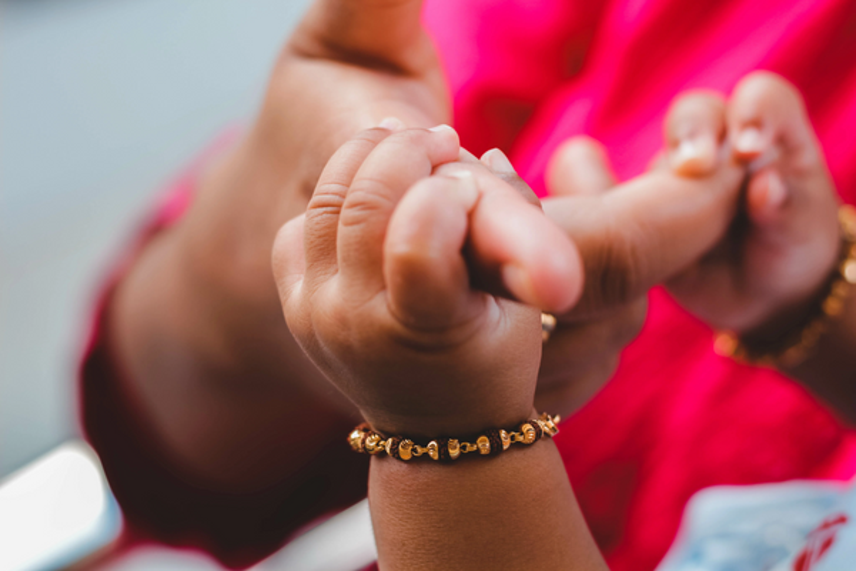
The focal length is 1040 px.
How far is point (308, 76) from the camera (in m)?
0.31
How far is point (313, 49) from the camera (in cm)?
32.0
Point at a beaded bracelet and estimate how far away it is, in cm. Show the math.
Pixel: (452, 444)
Opposite edges: (353, 448), (558, 433)
Apparent size = √((558 − 353)² + (448 − 433)²) = 206 px
Actual size ≈ 4.4 cm
Distance = focal length × actual size / apparent size = 1040 × 4.4 / 206 = 22.2 cm
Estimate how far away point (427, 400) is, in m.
0.21
